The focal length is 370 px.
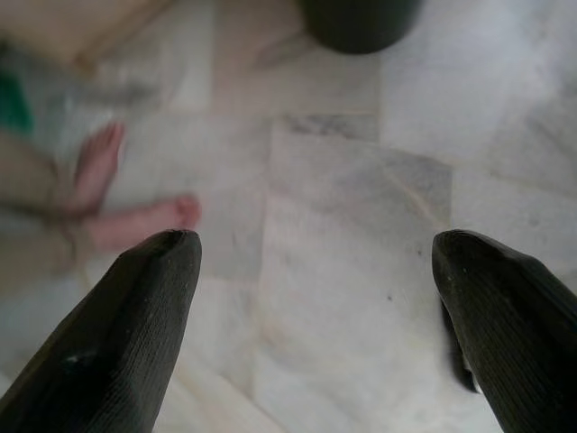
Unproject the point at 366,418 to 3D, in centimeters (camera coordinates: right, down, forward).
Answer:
(12.5, 34.3, 61.7)

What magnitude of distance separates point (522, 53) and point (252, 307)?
63.4 cm

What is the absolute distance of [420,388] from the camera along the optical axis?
1.975ft

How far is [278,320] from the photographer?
0.653 m

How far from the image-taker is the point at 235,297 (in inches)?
26.35

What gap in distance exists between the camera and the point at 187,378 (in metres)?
0.682

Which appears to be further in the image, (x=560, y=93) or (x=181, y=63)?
(x=181, y=63)

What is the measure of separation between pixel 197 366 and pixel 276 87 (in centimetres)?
55.5

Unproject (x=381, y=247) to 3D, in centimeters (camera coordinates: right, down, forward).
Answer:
(15.2, 5.3, 62.3)

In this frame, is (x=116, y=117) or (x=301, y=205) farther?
(x=116, y=117)

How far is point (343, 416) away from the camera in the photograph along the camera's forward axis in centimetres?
62.5

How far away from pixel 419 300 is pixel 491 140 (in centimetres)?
29.3

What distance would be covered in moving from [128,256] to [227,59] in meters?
0.792

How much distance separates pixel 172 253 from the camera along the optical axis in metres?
0.080

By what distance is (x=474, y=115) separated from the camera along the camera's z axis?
60.7 cm

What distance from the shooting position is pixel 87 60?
2.532ft

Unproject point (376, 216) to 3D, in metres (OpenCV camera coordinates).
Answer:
(0.143, -0.001, 0.627)

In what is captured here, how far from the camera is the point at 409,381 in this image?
0.605 m

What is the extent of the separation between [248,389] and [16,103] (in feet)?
2.600

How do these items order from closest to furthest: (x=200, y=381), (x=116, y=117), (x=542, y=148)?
(x=542, y=148), (x=200, y=381), (x=116, y=117)

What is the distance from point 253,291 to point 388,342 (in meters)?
0.249

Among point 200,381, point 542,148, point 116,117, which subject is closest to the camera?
point 542,148
